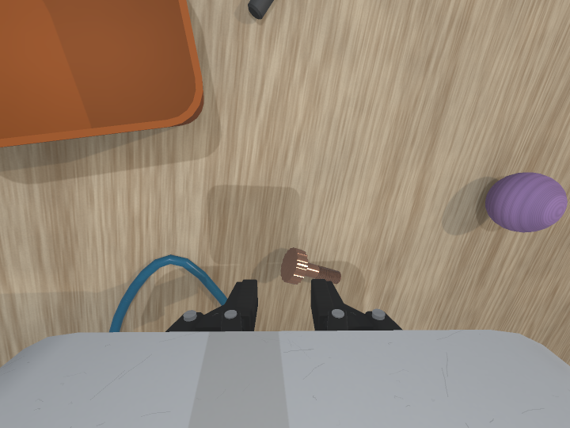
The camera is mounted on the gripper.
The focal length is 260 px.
Is the gap between the camera and the bin at (95, 68) smaller than 29 cm?
Answer:
Yes
Estimate the camera's range to point (361, 231).
Answer:
19.9 cm
How far does the bolt at (298, 268) lie from the point of view of this shot?
Answer:
16.6 cm
Determine the distance from point (319, 200) to the ball at (526, 202).
Answer:
15.0 cm
What depth does the camera see the ball at (526, 202) at?
Answer:
18.6 cm
Work out how far point (533, 81) is from the camera's viewpoint.
Answer:
19.9 cm
